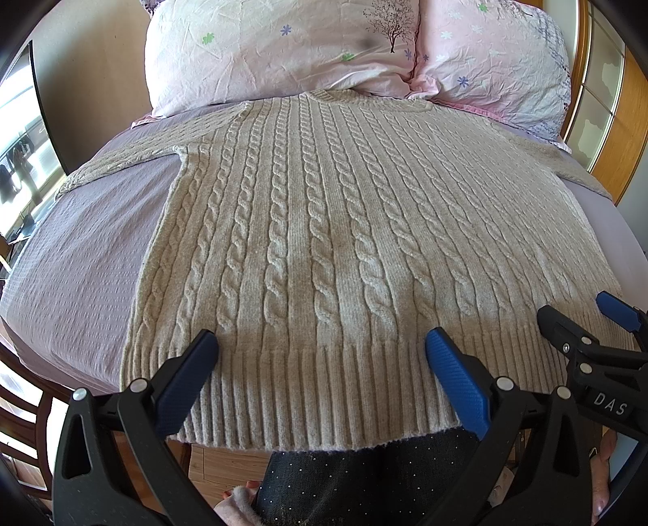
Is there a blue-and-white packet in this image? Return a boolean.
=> False
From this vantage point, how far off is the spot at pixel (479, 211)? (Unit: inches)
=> The camera's distance to the spot at pixel (479, 211) comes out to 6.7 in.
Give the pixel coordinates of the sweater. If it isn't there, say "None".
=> (320, 242)
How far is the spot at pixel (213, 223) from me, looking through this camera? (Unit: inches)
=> The range from the camera to the spot at pixel (213, 223) is 6.3 in.
